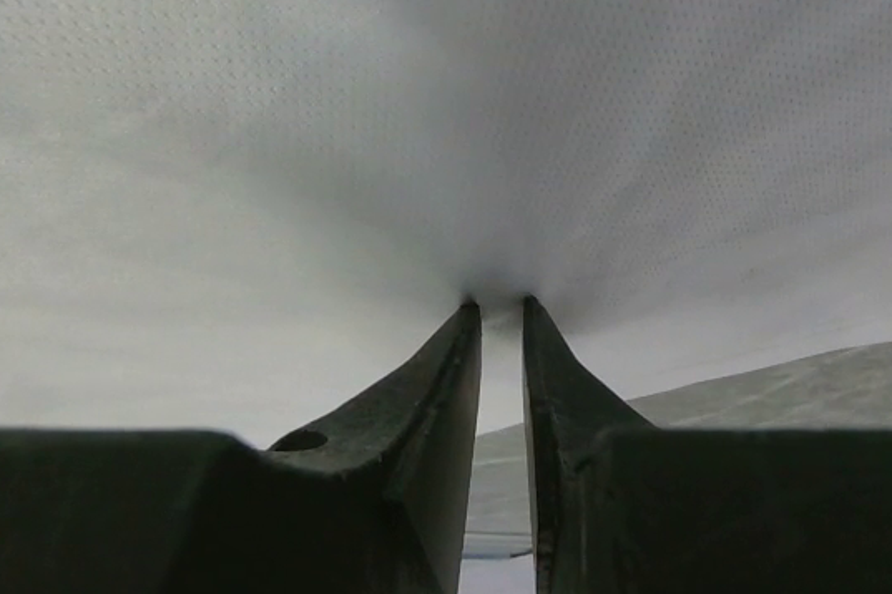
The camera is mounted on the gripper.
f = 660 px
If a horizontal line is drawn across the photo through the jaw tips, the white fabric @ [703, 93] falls above it.
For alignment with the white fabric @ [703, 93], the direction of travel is right.
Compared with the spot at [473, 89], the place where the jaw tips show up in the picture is lower.
